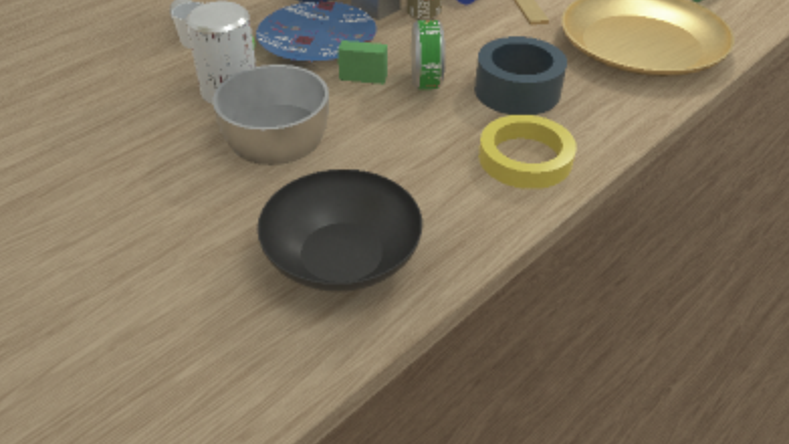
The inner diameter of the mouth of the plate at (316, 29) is 7 inches.
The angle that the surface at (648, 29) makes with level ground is 0 degrees.
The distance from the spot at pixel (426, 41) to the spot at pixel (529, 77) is 5 inches.
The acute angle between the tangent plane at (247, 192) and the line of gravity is 90 degrees.
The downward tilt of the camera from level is 44 degrees.
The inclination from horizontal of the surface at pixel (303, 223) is 33 degrees.
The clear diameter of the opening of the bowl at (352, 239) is 6 inches.
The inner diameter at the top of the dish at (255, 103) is 5 inches.
